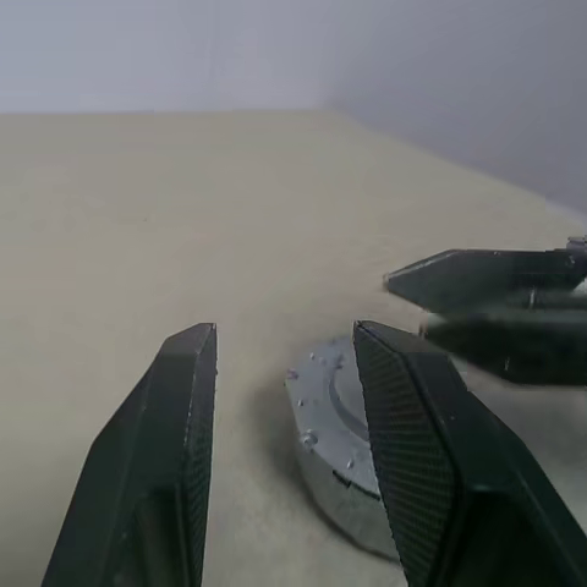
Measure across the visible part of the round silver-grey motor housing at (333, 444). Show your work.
Physical span ~ 7.5 cm
Endpoints: (313, 348), (355, 543)
Apparent span = sqrt((355 - 313)**2 + (543 - 348)**2) = 199 px
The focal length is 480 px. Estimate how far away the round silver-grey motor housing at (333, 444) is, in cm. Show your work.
Distance from the camera = focal length * physical span / apparent span = 480 * 7.5 / 199 = 18.1 cm
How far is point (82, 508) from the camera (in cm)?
6.1
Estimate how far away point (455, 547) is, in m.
0.06
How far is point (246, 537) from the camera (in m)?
0.17
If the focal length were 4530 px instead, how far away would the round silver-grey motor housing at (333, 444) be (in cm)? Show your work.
Distance from the camera = focal length * physical span / apparent span = 4530 * 7.5 / 199 = 170.7 cm
